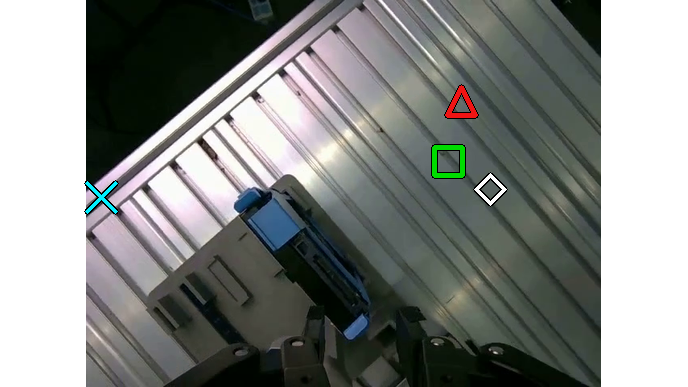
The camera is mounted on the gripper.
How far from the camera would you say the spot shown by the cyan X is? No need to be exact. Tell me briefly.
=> Roughly 352 mm.
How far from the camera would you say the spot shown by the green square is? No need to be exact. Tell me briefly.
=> It's about 370 mm away.
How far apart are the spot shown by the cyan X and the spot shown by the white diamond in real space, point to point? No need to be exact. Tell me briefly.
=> About 440 mm.
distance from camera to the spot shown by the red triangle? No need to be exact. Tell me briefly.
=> Estimated at 370 mm.
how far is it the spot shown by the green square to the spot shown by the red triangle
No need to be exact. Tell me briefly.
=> I'd say 71 mm.
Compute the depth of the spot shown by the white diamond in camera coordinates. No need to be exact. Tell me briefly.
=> It's roughly 367 mm from the lens.
